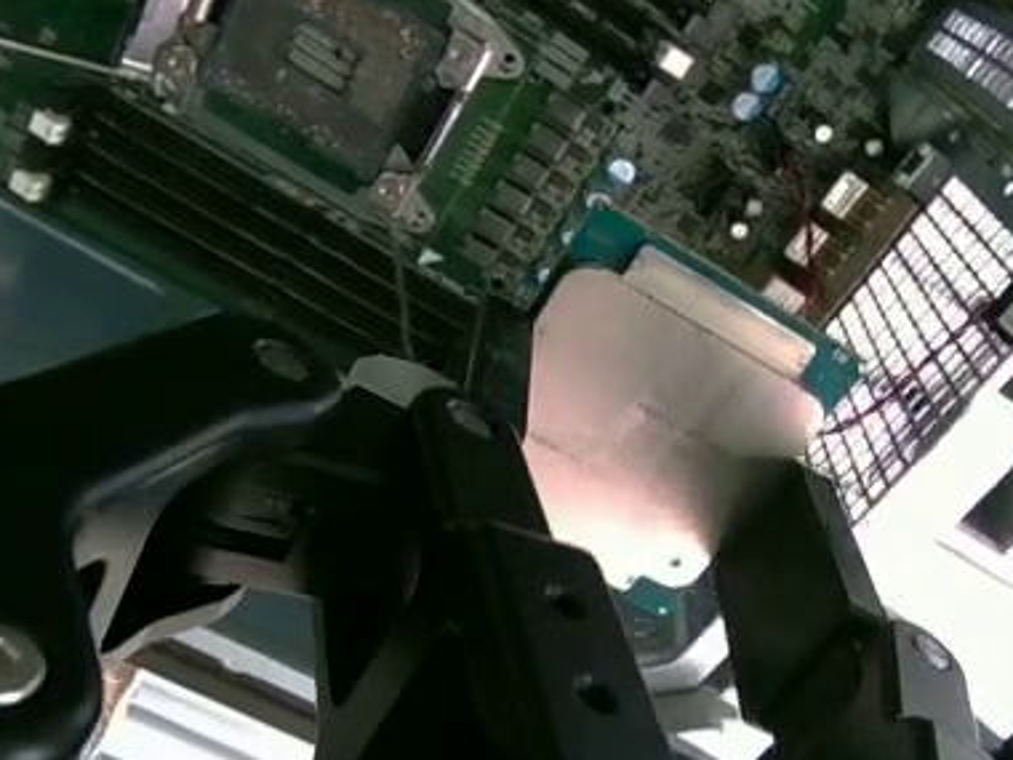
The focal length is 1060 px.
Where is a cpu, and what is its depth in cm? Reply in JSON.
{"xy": [678, 404], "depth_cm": 14.4}
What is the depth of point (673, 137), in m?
0.318
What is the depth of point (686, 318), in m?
0.138
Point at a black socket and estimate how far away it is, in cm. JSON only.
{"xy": [334, 44], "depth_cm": 30.6}
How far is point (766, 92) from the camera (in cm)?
30.7
